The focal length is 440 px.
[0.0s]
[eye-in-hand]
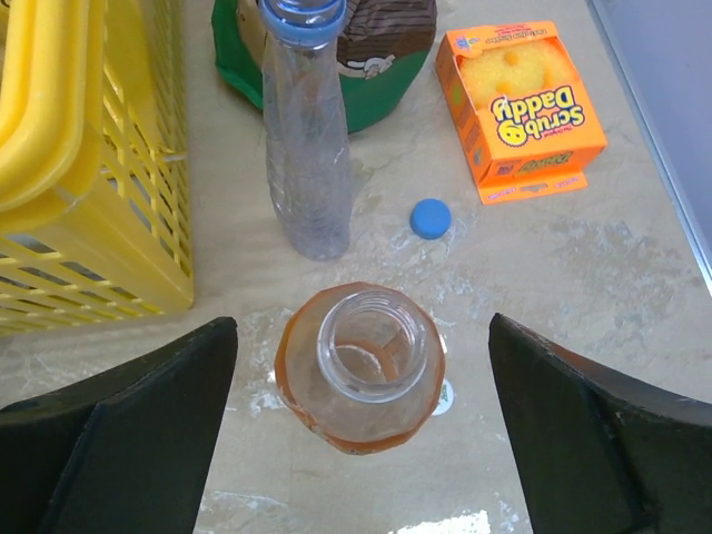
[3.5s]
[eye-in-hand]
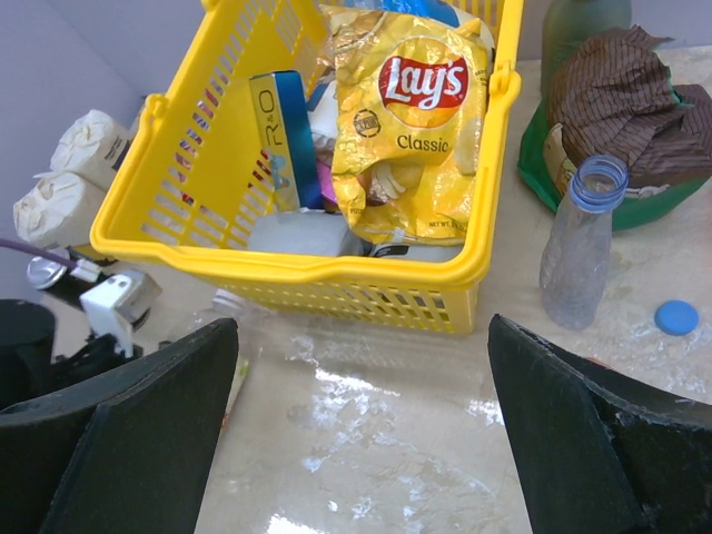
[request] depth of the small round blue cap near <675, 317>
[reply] 403 mm
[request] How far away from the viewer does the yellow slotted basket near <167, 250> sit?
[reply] 318 mm
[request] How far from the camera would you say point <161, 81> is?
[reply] 830 mm
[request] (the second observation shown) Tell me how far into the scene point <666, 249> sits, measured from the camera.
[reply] 441 mm
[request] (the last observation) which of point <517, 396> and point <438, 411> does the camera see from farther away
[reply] point <438, 411>
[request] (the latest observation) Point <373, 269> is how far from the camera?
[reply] 259 mm
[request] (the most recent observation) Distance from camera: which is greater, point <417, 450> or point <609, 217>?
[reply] point <417, 450>
